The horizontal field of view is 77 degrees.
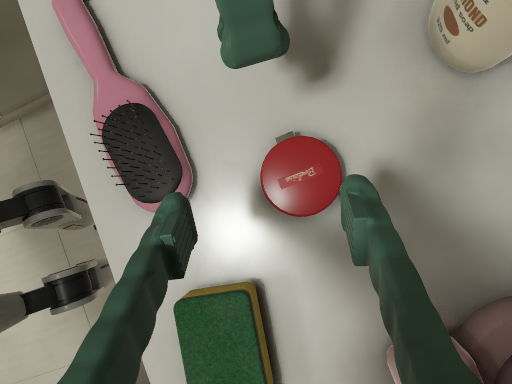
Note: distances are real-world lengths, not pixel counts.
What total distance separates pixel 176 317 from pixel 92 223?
875 mm

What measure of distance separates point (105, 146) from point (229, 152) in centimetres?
11.0

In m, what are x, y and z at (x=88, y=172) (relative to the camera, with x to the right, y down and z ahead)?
(-0.162, -0.019, 0.309)

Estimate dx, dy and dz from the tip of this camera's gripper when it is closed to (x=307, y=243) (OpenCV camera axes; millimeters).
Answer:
(39, 33, 97)

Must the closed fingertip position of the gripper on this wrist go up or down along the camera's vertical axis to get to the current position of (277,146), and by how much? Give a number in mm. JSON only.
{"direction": "up", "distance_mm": 48}

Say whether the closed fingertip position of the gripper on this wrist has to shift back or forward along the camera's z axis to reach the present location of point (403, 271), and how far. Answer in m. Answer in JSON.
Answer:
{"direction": "back", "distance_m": 0.074}

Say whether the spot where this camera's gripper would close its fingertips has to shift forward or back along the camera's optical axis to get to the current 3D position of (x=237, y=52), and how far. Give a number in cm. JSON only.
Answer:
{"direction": "back", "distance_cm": 2.3}

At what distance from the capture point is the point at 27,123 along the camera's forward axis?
4.390ft

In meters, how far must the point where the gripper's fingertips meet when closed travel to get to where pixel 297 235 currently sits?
0.107

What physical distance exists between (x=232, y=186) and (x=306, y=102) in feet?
0.317

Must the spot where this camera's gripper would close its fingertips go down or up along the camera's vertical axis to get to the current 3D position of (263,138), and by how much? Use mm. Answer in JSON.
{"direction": "up", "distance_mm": 58}

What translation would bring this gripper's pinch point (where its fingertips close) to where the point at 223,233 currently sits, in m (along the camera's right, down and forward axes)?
(-0.034, 0.026, 0.110)

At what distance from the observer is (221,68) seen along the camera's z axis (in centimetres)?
28.7

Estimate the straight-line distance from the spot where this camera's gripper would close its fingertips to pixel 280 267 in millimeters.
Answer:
116

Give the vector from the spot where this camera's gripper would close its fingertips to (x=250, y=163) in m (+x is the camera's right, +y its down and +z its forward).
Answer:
(-0.010, -0.036, 0.106)

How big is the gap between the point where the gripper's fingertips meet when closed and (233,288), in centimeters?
11.4

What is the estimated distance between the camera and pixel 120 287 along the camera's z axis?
0.114m

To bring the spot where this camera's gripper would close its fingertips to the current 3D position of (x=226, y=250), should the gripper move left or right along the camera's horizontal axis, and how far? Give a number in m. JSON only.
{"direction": "left", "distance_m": 0.032}

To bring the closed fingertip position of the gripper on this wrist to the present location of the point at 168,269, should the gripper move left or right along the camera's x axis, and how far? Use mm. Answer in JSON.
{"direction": "left", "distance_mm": 46}

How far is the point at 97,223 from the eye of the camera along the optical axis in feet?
1.008
